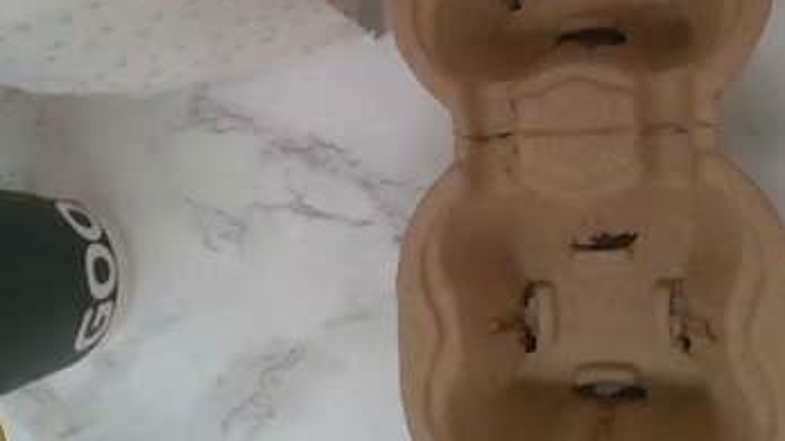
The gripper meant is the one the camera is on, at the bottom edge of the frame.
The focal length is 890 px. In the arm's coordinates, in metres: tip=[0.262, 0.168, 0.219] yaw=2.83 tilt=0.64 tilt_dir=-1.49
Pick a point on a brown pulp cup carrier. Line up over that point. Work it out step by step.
Brown pulp cup carrier: at (602, 376)
Where the gripper would land: (616, 299)
Offset right in the picture ≈ -0.004 m
Offset up in the picture ≈ -0.022 m
Picture right, in the arm's axes = (cos(yaw), sin(yaw)) = (cos(2.83), sin(2.83)) = (-0.952, 0.307)
Picture up, in the arm's axes = (-sin(yaw), cos(yaw)) = (-0.307, -0.952)
Move = offset right × picture right + offset up × picture up = -0.004 × (-0.952, 0.307) + (-0.022) × (-0.307, -0.952) = (0.011, 0.020) m
Target = tip + move = (0.262, 0.168) + (0.011, 0.020) = (0.273, 0.188) m
Distance to move = √(0.011² + 0.020²) = 0.023 m
Lined up before the move (within 0.02 m)? 0.023 ≥ 0.02, so no
